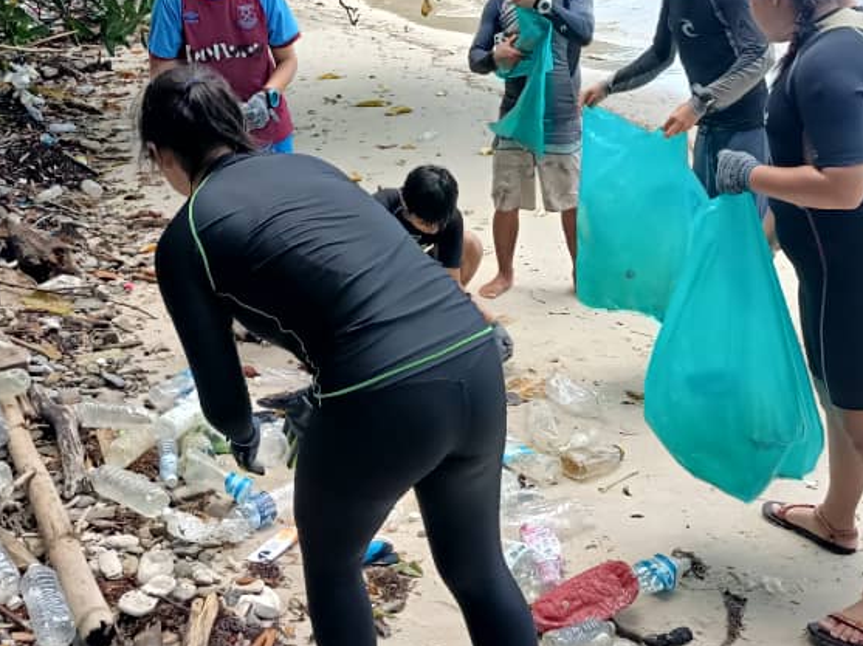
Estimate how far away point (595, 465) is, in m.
3.682
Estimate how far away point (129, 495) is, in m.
3.395
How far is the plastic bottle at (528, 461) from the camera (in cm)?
364.5
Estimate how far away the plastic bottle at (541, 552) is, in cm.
317.6
